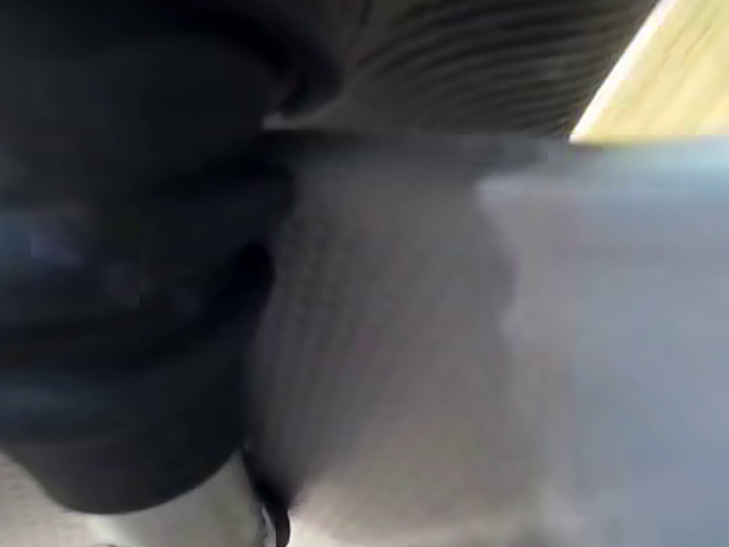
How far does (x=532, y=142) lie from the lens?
0.225 feet

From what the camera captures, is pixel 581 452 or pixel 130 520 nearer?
pixel 130 520

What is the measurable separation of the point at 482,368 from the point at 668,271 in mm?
32

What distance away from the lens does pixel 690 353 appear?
82mm

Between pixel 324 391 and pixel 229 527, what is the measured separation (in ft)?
0.07

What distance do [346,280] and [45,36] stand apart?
3.8cm

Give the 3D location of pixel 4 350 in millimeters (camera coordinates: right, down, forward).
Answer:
(-30, 6, 41)

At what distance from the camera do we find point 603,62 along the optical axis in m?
0.07

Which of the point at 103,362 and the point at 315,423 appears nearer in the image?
the point at 103,362

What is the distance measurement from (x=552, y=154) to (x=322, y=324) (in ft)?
0.12

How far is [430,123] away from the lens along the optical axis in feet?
0.21

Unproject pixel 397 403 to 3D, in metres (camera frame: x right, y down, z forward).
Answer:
(0.005, 0.018, 0.071)

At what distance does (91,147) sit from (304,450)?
1.98 inches

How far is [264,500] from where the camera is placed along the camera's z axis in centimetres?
7.3

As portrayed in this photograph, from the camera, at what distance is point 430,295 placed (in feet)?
0.22

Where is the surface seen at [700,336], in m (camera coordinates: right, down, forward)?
(0.052, 0.010, 0.082)

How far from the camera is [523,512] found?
0.280ft

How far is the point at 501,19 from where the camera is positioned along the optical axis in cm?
5.5

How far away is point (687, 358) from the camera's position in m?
0.08

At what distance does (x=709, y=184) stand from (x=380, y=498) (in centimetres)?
6.9

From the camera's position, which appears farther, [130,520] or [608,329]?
[608,329]
